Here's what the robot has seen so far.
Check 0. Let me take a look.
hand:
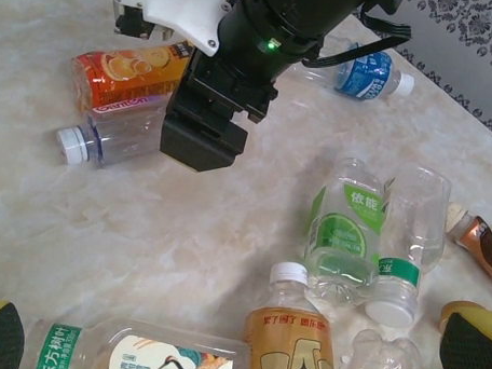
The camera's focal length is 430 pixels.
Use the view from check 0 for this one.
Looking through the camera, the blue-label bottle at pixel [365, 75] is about 51.8cm away.
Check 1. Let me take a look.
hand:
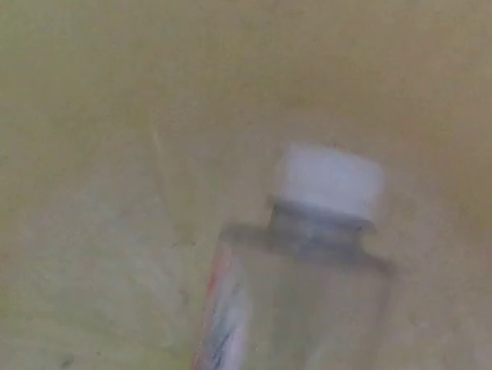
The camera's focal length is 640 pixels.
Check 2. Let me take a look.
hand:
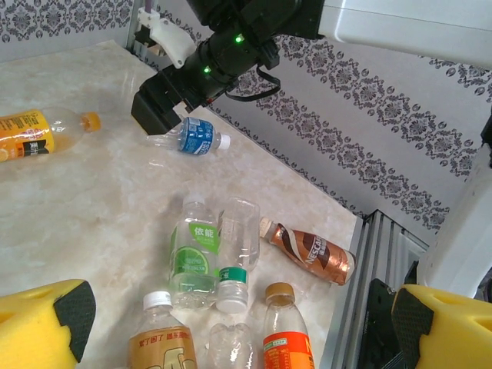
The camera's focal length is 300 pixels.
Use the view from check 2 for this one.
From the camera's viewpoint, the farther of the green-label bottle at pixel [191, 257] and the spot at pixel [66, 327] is the green-label bottle at pixel [191, 257].
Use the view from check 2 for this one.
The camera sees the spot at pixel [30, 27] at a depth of 52.5cm.
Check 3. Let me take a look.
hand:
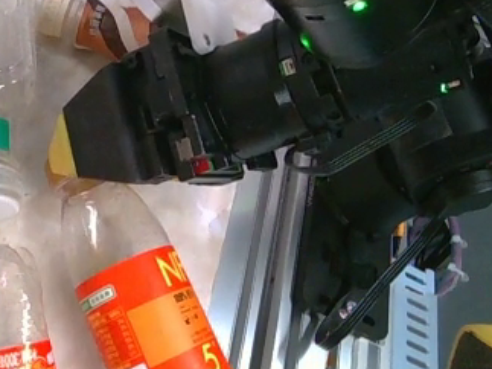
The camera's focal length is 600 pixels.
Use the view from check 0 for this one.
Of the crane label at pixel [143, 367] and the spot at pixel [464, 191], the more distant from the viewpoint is the spot at pixel [464, 191].
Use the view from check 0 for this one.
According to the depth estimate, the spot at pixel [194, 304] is 35.2cm from the camera.
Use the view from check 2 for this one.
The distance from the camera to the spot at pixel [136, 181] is 47.7cm.
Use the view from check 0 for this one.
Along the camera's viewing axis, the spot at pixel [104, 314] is 32.8cm out.
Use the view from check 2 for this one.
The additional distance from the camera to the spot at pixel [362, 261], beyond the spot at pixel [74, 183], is 15.5cm.
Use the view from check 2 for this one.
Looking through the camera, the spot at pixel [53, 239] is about 36.7cm away.
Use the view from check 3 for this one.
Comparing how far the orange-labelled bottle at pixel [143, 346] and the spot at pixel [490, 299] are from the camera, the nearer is the orange-labelled bottle at pixel [143, 346].
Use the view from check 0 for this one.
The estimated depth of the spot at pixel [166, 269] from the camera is 36.2cm.
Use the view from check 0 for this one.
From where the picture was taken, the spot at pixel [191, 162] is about 32.0cm away.
